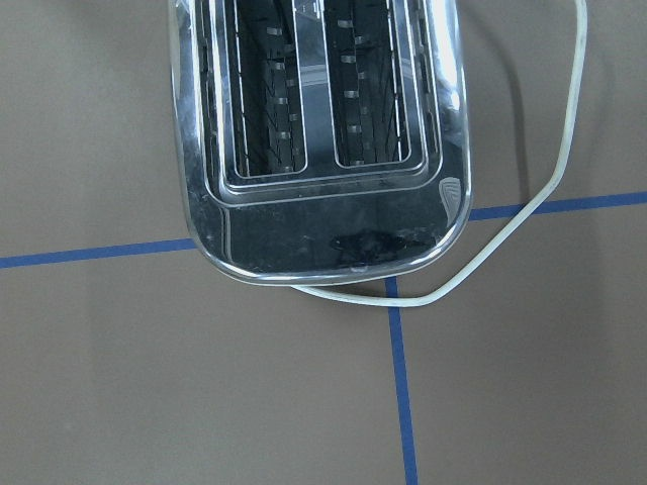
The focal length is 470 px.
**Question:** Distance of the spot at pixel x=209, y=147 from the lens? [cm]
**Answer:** 24.8 centimeters

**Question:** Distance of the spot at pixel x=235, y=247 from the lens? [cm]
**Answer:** 24.3 centimeters

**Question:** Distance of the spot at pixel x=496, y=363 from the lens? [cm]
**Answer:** 40.3 centimeters

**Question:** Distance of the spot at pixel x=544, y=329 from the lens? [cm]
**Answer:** 40.2 centimeters

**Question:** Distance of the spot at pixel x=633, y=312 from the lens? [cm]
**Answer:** 39.5 centimeters

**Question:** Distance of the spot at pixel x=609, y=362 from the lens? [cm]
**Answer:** 39.4 centimeters

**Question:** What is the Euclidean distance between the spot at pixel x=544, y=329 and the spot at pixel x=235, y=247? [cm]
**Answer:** 29.2 centimeters

